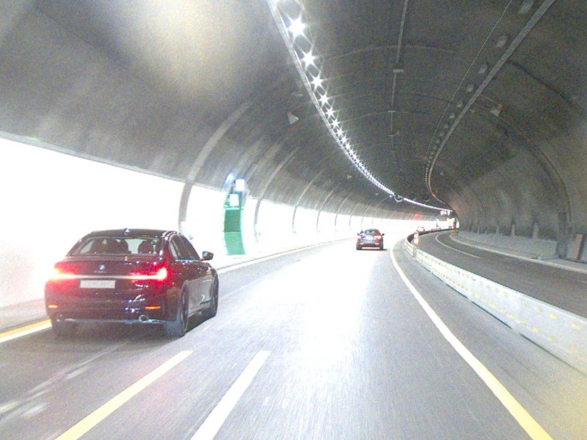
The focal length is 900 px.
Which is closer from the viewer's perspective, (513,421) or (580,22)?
(513,421)

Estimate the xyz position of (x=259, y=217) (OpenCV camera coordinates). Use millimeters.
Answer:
(-2053, -127, 55763)

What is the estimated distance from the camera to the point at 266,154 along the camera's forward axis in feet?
153

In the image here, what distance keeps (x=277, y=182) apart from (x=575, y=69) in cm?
3073

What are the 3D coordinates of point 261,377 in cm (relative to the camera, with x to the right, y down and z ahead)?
(-33, 154, 923)

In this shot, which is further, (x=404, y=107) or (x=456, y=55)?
(x=404, y=107)

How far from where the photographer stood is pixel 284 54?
30.4m

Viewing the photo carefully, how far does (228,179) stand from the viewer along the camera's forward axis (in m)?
41.8

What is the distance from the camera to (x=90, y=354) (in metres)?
10.9

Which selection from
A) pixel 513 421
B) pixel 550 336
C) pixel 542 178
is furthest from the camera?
pixel 542 178

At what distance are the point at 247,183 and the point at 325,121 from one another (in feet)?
18.8

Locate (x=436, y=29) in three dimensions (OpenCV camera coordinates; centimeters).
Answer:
(498, -633, 3090)

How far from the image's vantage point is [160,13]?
1980cm

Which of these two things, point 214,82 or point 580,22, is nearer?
point 580,22

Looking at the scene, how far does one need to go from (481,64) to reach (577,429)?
29.5m

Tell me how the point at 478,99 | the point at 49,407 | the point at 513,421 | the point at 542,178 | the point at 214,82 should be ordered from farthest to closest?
the point at 542,178 → the point at 478,99 → the point at 214,82 → the point at 49,407 → the point at 513,421

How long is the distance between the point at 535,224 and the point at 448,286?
3071 cm

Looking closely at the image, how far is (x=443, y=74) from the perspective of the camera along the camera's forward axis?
39.2 m

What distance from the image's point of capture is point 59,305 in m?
10.8

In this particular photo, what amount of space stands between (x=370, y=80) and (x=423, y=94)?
5557mm

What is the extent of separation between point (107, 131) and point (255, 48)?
6.88 m

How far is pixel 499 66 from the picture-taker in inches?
1296

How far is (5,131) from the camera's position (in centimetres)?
1694
